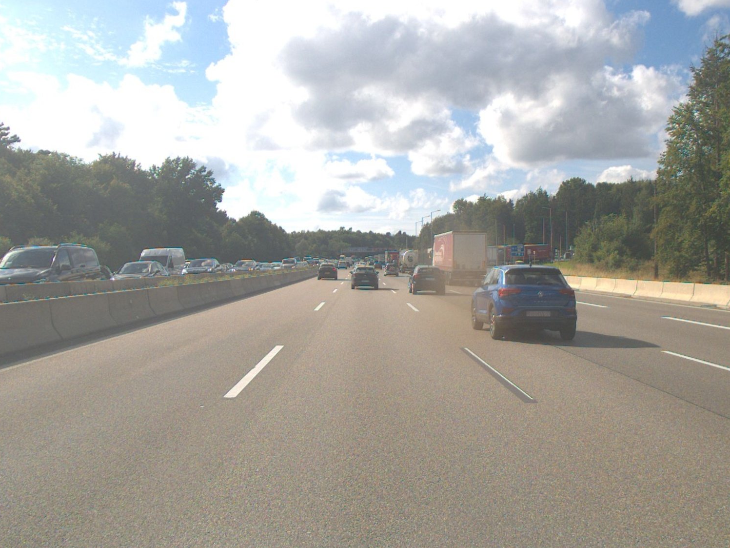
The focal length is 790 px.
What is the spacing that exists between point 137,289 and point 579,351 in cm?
1448

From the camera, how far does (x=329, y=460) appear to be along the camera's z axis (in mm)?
6274

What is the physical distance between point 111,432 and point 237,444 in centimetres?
123

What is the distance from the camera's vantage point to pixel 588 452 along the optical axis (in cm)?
651

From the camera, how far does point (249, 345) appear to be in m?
15.1

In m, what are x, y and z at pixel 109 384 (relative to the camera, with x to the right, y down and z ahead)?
(-3.28, 1.35, 10.17)

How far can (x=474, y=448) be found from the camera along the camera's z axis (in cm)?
673

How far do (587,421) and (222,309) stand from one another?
67.2ft

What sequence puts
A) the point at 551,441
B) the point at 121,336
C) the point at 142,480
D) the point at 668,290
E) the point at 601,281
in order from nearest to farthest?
the point at 142,480 → the point at 551,441 → the point at 121,336 → the point at 668,290 → the point at 601,281

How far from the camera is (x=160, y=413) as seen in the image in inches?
323

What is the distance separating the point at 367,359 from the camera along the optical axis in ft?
42.9

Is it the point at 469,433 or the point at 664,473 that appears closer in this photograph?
the point at 664,473

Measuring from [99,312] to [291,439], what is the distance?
12177 mm

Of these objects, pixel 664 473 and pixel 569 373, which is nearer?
pixel 664 473

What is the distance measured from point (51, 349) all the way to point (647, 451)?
10.9 metres

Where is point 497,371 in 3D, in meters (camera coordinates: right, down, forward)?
(1.99, 1.39, 11.84)

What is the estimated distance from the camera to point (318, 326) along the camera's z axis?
19.7 metres

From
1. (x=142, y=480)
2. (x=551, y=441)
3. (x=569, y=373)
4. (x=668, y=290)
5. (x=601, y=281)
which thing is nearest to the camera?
(x=142, y=480)

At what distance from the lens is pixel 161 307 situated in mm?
23259

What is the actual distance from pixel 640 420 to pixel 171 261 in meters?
46.3

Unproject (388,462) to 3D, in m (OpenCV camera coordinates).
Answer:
(0.19, 1.43, 6.27)

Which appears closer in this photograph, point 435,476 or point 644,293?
point 435,476

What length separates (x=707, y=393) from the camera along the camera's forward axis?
31.7ft
